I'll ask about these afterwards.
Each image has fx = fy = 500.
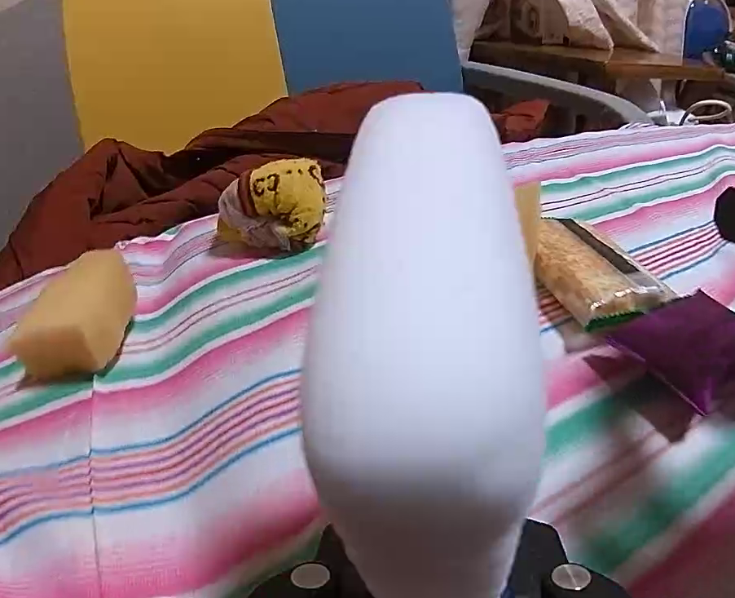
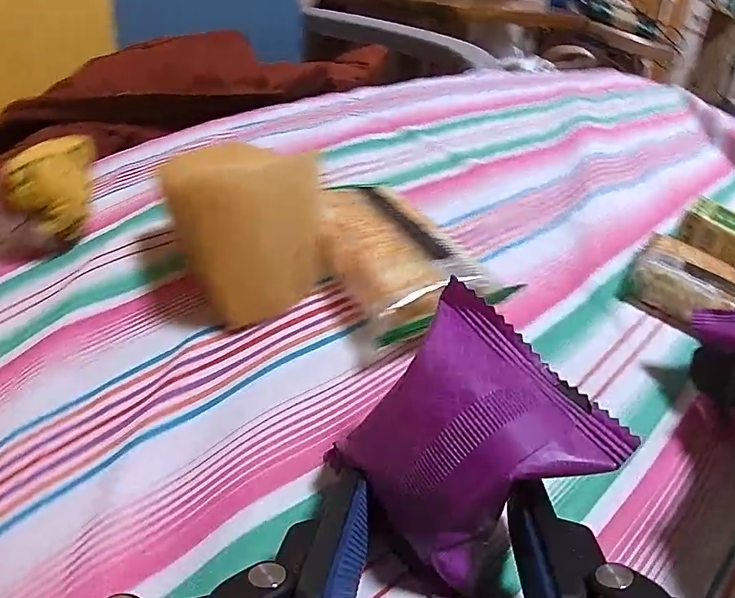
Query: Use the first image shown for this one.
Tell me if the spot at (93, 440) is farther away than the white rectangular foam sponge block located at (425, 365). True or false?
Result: true
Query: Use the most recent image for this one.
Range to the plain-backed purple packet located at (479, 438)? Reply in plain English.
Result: The photo places the plain-backed purple packet located at (479, 438) at a depth of 8.8 cm.
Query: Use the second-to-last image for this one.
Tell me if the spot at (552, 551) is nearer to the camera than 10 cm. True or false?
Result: true
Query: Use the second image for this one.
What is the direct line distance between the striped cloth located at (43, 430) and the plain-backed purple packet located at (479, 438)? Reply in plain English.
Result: The actual distance between the striped cloth located at (43, 430) and the plain-backed purple packet located at (479, 438) is close to 14.1 cm.
